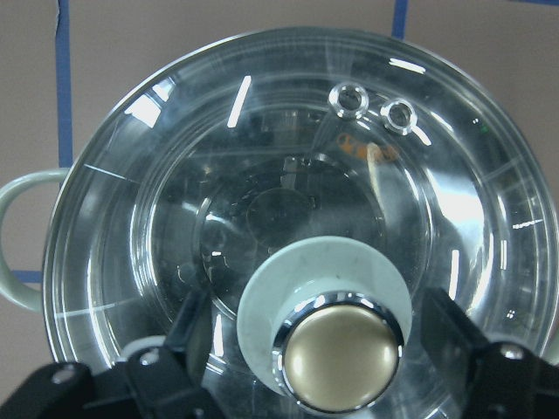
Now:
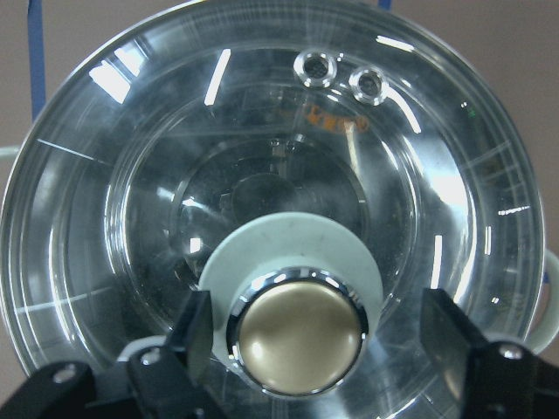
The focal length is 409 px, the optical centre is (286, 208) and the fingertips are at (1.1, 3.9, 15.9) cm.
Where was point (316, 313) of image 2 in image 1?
[356, 335]
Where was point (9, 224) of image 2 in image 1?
[55, 239]
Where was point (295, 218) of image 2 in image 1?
[331, 242]
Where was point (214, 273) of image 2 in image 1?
[254, 294]
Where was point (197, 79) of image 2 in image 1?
[222, 106]
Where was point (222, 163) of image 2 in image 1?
[243, 181]
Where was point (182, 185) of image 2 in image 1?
[205, 202]
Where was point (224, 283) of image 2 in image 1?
[264, 304]
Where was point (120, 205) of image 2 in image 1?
[146, 220]
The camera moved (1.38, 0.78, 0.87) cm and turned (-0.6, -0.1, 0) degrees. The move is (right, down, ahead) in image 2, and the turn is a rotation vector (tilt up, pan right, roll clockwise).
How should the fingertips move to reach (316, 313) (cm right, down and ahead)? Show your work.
Match in image 1: (356, 335)
Lens distortion: small
Without the rotation = (356, 335) rotated by (0.6, 0.1, 0) degrees = (357, 330)
Parallax in x = 357 - 316 = 41 px
Pixels from centre = 357 - 286 = 71 px
Depth = (focal length * move right - pixels from centre * move ahead) / parallax = (409 * 1.38 - 71 * 0.87) / 41 = (564.42 - 61.77) / 41 = 502.65 / 41 = 12.3 cm
Right of the camera = (x - centre x) * depth / focal length = (316 - 286) * 12.3 / 409 = 0.9 cm
Down from the camera = (y - centre y) * depth / focal length = (313 - 208) * 12.3 / 409 = 3.2 cm
From the fingertips = (right, down, depth) - fingertips = (0.9, 3.2, 12.3) - (1.1, 3.9, 15.9) = (-0.2, -0.7, -3.6) cm
Would closing now pinch that exact spot? maybe
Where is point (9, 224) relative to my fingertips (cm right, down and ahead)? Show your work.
Match in image 1: (55, 239)
Lens distortion: small
Without the rotation = (55, 239) rotated by (0.6, 0.1, 0) degrees = (56, 235)
Parallax in x = 56 - 9 = 47 px
Pixels from centre = 56 - 286 = -230 px
Depth = (focal length * move right - pixels from centre * move ahead) / parallax = (409 * 1.38 - (-230) * 0.87) / 47 = (564.42 - (-200.1)) / 47 = 764.52 / 47 = 16.3 cm
Right of the camera = (x - centre x) * depth / focal length = (9 - 286) * 16.3 / 409 = -11.0 cm
Down from the camera = (y - centre y) * depth / focal length = (224 - 208) * 16.3 / 409 = 0.6 cm
From the fingertips = (right, down, depth) - fingertips = (-11.0, 0.6, 16.3) - (1.1, 3.9, 15.9) = (-12.1, -3.3, 0.4) cm
Would closing now pinch that exact spot? no
